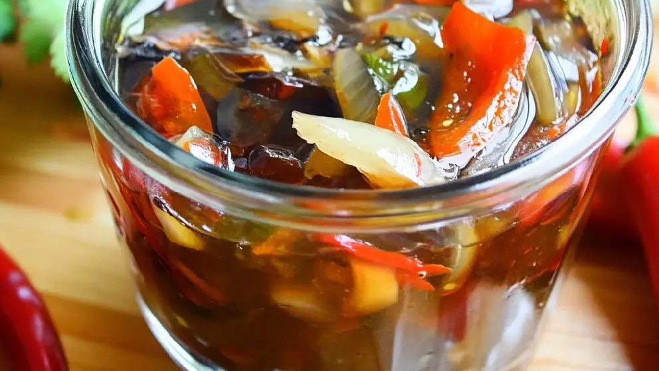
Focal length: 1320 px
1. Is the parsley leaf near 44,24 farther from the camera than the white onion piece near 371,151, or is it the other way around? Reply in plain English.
Of the parsley leaf near 44,24 and the white onion piece near 371,151, the one with the larger depth is the parsley leaf.
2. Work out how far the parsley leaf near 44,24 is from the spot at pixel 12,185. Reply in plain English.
Measured point to point, the parsley leaf near 44,24 and the spot at pixel 12,185 are 27 millimeters apart.
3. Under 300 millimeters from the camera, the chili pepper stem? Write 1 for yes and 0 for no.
1
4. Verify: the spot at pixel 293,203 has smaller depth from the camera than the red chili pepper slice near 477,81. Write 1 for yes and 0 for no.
1
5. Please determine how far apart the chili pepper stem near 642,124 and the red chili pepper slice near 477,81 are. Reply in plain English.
Measured in 3D, the distance from the chili pepper stem near 642,124 to the red chili pepper slice near 477,81 is 45 millimeters.
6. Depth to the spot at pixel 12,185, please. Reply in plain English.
From where the picture was taken, the spot at pixel 12,185 is about 213 millimeters away.
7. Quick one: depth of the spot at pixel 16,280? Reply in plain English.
The camera sees the spot at pixel 16,280 at a depth of 193 millimeters.
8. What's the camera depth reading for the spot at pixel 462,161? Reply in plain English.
Along the camera's viewing axis, the spot at pixel 462,161 is 167 millimeters out.
